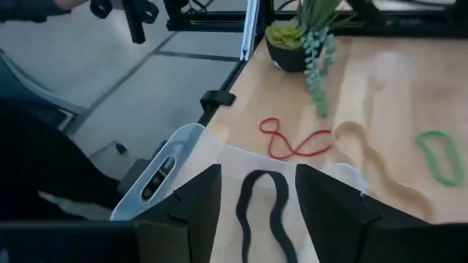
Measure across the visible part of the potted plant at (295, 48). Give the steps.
Real span ≈ 11.1 cm
Edge pixels: (266, 41), (332, 58)
Span in the image = √((332 − 266)² + (58 − 41)²) = 68 px
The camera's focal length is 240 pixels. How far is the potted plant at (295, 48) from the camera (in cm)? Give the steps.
Distance from the camera = focal length × real span ÷ span in the image = 240 × 11.1 ÷ 68 = 39.2 cm
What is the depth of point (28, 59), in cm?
265.8
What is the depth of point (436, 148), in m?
0.278
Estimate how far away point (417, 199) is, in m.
0.246
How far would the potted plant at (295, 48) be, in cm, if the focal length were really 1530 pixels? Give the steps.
Distance from the camera = focal length × real span ÷ span in the image = 1530 × 11.1 ÷ 68 = 249.8 cm
